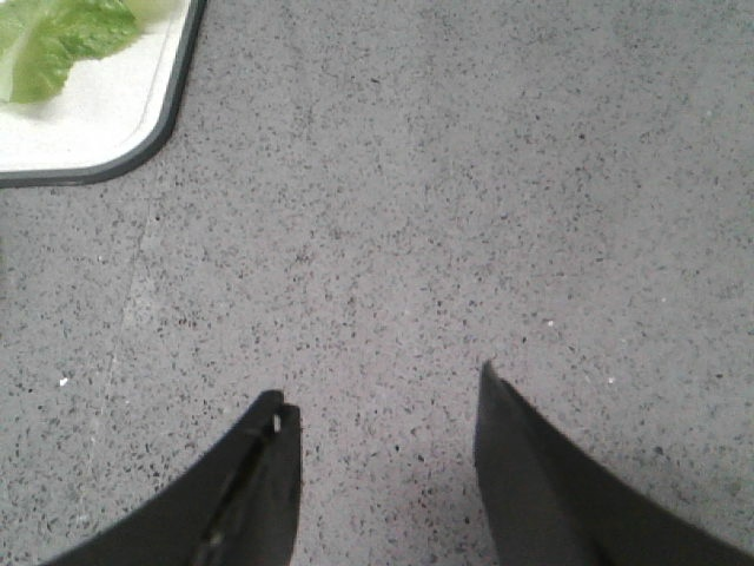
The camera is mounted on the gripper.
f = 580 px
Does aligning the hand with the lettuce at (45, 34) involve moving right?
no
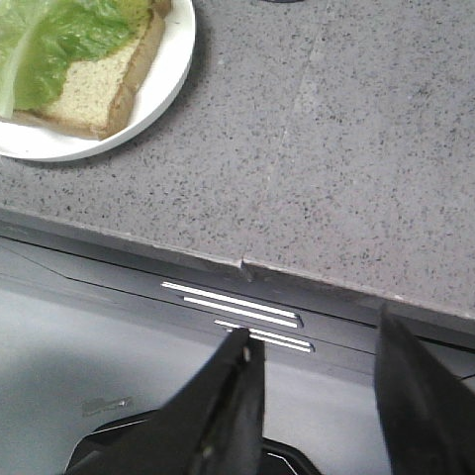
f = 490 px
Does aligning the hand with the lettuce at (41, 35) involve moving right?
no
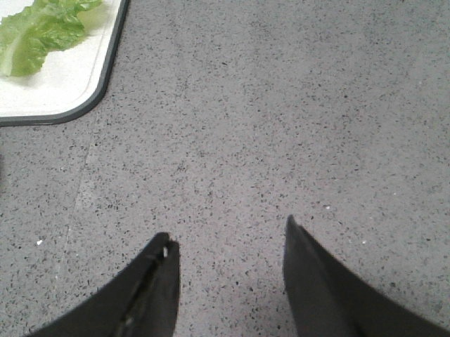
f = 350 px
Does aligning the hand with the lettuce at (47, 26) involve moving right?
no
